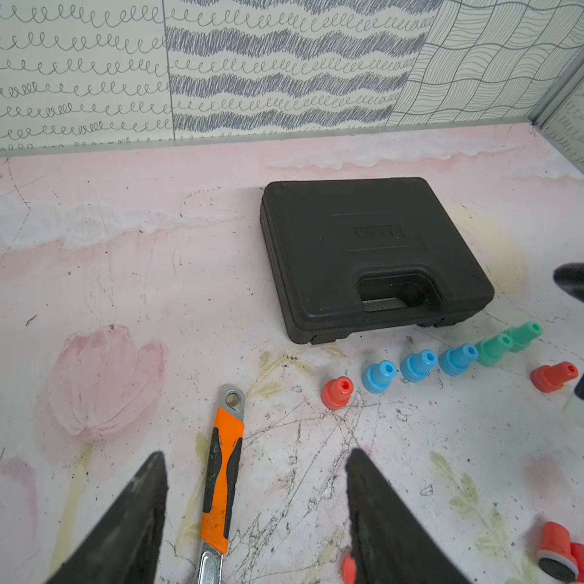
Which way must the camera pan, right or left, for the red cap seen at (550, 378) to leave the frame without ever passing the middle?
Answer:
left
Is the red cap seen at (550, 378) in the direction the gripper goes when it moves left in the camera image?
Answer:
no
